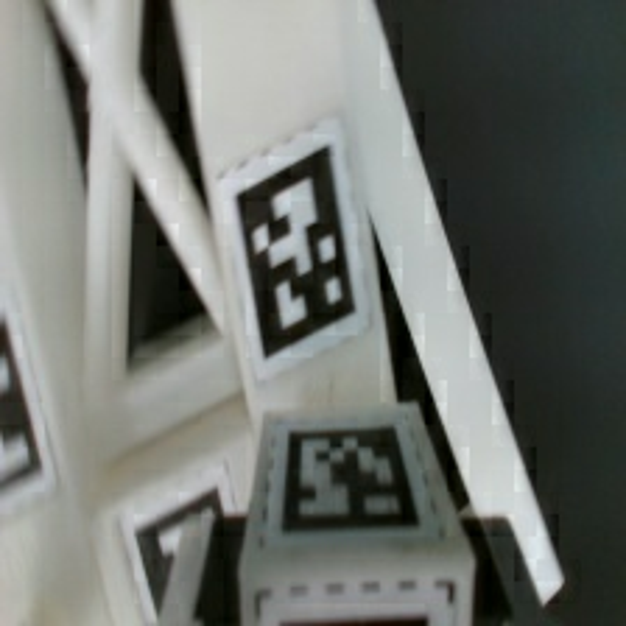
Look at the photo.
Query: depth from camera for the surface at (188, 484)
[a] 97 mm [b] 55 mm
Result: a
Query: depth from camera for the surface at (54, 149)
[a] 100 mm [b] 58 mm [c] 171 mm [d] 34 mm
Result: a
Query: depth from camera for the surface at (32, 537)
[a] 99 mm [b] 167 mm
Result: a
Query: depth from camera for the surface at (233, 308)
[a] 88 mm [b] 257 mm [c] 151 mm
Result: a
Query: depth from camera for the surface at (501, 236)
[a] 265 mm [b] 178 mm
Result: b
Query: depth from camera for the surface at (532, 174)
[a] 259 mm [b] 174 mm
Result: b
